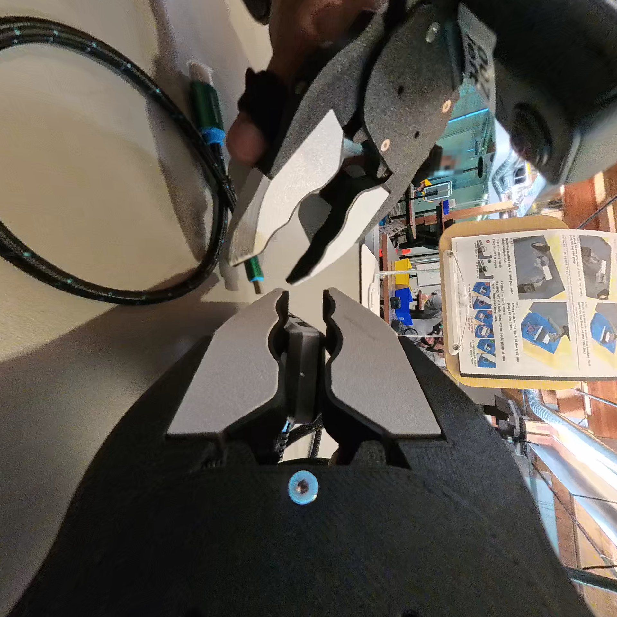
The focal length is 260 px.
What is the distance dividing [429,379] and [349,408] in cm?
2.7

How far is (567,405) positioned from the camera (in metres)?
4.972

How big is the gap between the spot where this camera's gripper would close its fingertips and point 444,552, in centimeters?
11.6

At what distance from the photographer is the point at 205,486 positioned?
0.050 metres

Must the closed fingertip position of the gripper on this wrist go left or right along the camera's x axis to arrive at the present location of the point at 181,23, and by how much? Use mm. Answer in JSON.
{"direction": "left", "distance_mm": 77}

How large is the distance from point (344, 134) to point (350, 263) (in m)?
0.333

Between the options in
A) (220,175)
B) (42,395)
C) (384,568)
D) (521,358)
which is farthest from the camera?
(521,358)

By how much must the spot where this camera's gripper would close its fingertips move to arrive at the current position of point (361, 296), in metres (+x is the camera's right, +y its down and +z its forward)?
(0.102, -0.014, 0.352)

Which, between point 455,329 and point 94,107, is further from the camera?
point 455,329

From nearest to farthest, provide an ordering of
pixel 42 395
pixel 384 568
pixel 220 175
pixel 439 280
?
pixel 384 568 → pixel 42 395 → pixel 220 175 → pixel 439 280

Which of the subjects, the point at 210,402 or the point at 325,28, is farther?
the point at 325,28

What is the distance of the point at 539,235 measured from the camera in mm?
508

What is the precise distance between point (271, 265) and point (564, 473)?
6.127 meters

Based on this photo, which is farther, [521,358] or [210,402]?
[521,358]

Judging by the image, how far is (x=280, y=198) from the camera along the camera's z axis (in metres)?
0.131

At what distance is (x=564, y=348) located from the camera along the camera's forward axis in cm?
48.2

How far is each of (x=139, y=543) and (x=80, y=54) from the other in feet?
0.585

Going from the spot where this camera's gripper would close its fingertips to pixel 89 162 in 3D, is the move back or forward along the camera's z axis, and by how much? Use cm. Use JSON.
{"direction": "back", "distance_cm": 3.1}

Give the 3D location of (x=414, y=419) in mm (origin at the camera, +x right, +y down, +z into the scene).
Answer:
(27, 28, 66)

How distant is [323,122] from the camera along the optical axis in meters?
0.116

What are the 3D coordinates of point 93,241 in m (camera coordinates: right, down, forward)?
(-0.094, -0.029, 0.113)

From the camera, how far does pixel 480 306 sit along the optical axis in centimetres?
52.1

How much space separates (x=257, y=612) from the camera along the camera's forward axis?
0.120 ft

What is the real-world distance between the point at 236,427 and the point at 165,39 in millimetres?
213

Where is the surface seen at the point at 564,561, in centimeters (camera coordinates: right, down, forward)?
(449.3, 444.2, 454.9)

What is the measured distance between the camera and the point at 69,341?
0.341ft

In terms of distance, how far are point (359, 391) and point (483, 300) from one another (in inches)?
22.10
